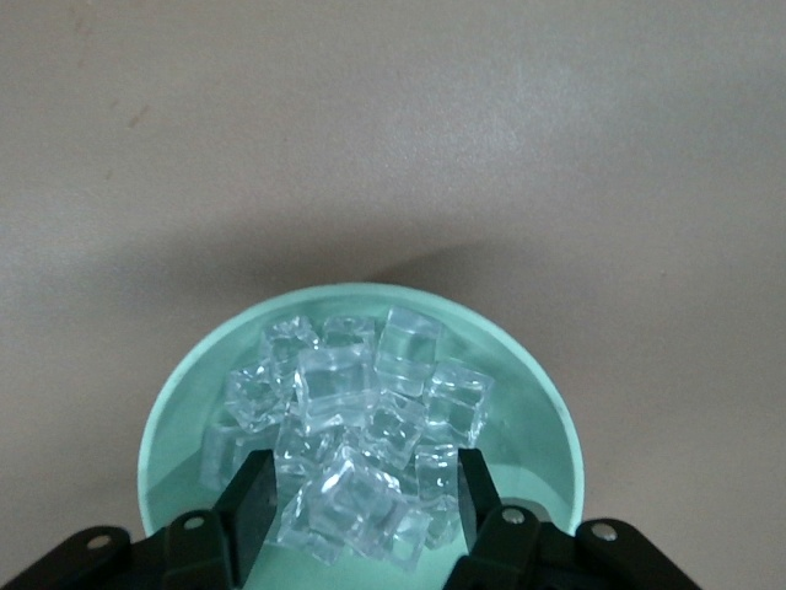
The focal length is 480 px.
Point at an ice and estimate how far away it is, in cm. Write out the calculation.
Location: (410, 334)
Endpoints: (379, 343), (434, 361)
Span in pixels = sqrt((434 - 379)^2 + (361 - 343)^2) = 58 px
True span ≈ 2.0 cm
Depth = focal length * true span / span in pixels = 480 * 2.0 / 58 = 16.6 cm
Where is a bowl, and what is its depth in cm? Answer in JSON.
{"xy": [528, 441], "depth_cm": 16.3}
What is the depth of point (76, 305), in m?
0.187
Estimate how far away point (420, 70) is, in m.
0.169
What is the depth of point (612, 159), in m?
0.174
